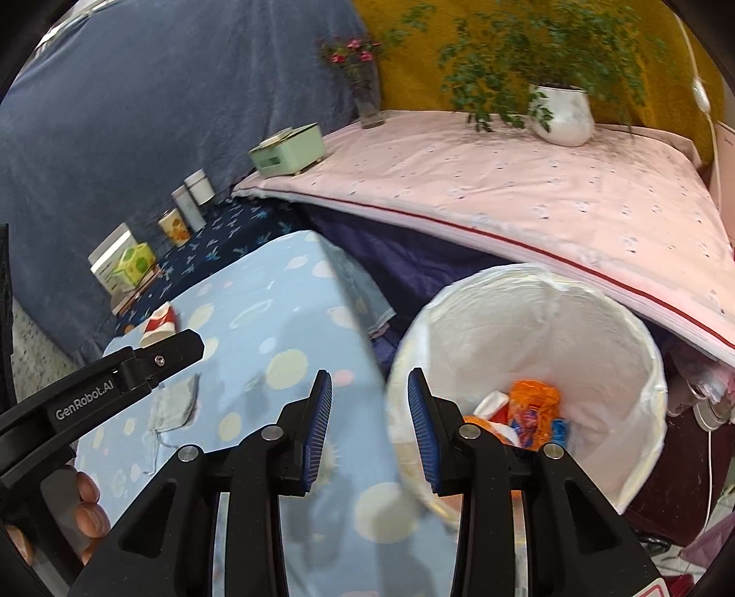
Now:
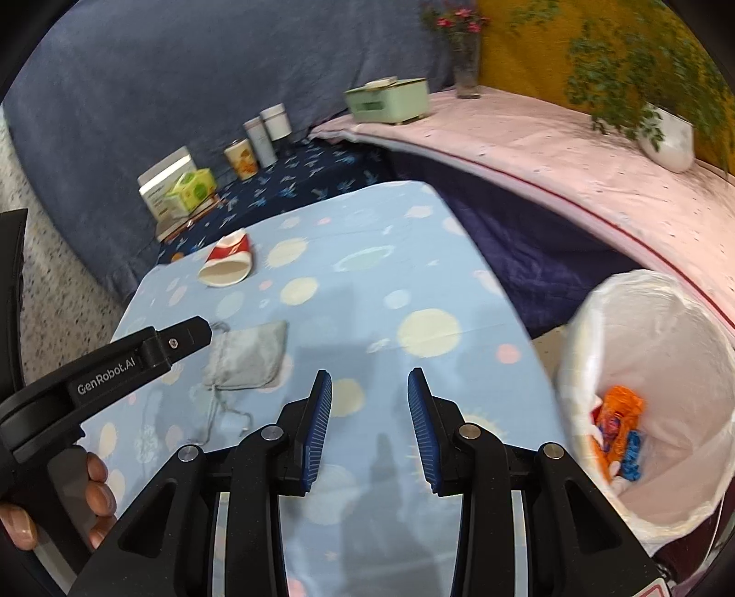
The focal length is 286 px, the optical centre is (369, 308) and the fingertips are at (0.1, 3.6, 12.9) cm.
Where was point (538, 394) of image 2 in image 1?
[369, 409]
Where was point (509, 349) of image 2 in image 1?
[344, 373]
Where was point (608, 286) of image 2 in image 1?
[443, 296]
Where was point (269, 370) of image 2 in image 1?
[185, 413]
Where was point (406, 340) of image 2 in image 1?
[270, 377]
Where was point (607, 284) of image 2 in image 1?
[441, 294]
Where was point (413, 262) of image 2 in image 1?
[284, 311]
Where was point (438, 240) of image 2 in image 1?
[306, 287]
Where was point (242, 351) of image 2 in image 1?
[169, 402]
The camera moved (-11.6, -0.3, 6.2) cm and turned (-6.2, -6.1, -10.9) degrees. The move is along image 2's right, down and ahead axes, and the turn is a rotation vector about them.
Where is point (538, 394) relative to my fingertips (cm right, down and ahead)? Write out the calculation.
Match in image 1: (369, 409)
Lens distortion: too large to triangulate
Depth by eye ≈ 18.0 cm
Right of the camera ≈ 12.7 cm
Down from the camera ≈ 6.4 cm
From the fingertips = (right, down, depth) - fingertips = (12.7, 6.4, 18.0) - (0.1, 3.6, 12.9) = (12.6, 2.8, 5.1) cm
Is that point where the fingertips would close? no
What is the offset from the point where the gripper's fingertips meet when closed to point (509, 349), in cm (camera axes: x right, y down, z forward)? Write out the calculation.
Match in image 1: (344, 373)
Lens distortion: too large to triangulate
Depth by eye ≈ 21.1 cm
Right of the camera ≈ 11.4 cm
Down from the camera ≈ 3.4 cm
From the fingertips = (right, down, depth) - fingertips = (11.4, 3.4, 21.1) - (0.1, 3.6, 12.9) = (11.3, -0.2, 8.2) cm
Is that point where the fingertips would close? no
